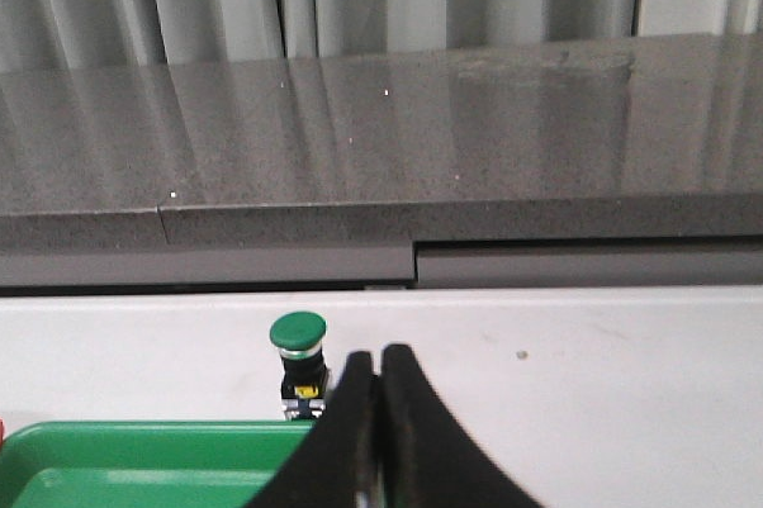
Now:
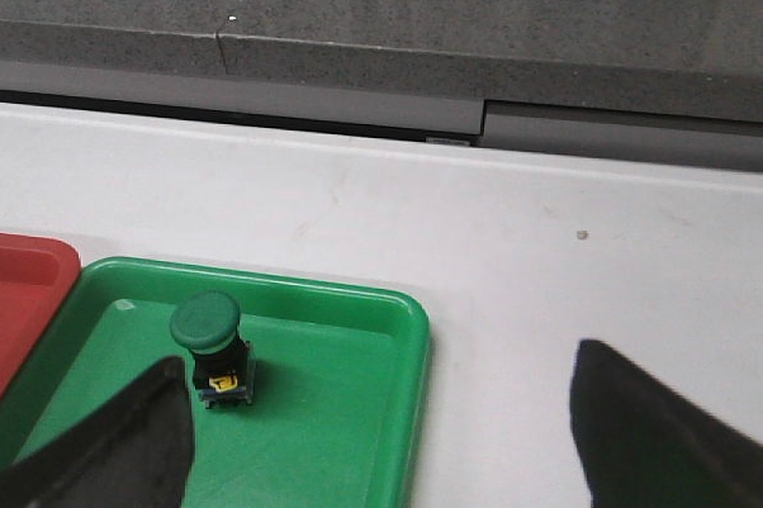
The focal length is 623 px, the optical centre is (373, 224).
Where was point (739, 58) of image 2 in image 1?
[627, 184]
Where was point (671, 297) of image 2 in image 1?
[616, 403]
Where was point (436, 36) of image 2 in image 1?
[361, 191]
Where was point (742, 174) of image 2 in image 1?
[660, 290]
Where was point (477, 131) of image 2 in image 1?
[411, 275]
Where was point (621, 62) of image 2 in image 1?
[526, 195]
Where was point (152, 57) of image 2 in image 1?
[96, 236]
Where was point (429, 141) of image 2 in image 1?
[367, 289]
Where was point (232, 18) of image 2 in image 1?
[173, 195]
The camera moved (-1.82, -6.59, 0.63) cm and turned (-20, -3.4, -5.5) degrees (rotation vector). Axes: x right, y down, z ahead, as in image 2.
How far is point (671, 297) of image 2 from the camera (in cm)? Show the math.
Match in image 1: (616, 403)
Lens distortion: small
Without the rotation = (616, 403) rotated by (20, 3.4, 5.5) degrees = (640, 206)
Shift in y = 206 - 297 = -91 px
Pixels from centre = 206 - 224 = -18 px
Depth = (focal length * move down - pixels from centre * move ahead) / shift = (623 * (-6.59) - (-18) * 0.63) / (-91) = (-4105.57 - (-11.34)) / (-91) = -4094.23 / (-91) = 45.0 cm
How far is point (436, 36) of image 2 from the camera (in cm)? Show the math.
Match in image 1: (361, 191)
Lens distortion: small
Without the rotation = (361, 191) rotated by (20, 3.4, 5.5) degrees = (414, -40)
Shift in y = -40 - 36 = -76 px
Pixels from centre = -40 - 224 = -264 px
Depth = (focal length * move down - pixels from centre * move ahead) / shift = (623 * (-6.59) - (-264) * 0.63) / (-76) = (-4105.57 - (-166.32)) / (-76) = -3939.25 / (-76) = 51.8 cm
